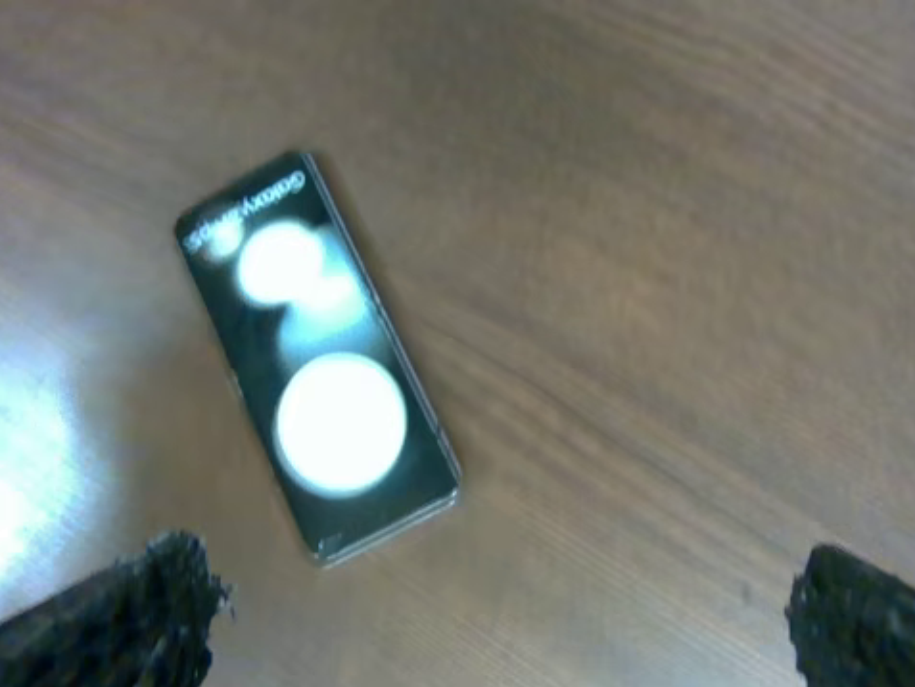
Teleop here, how wide is the phone seen at (363, 459) so I can set the jaws?
(A) 72 millimetres (B) 48 millimetres

A

The phone seen at (363, 459), length end to end?
(A) 343 millimetres (B) 39 millimetres (C) 81 millimetres (D) 166 millimetres

D

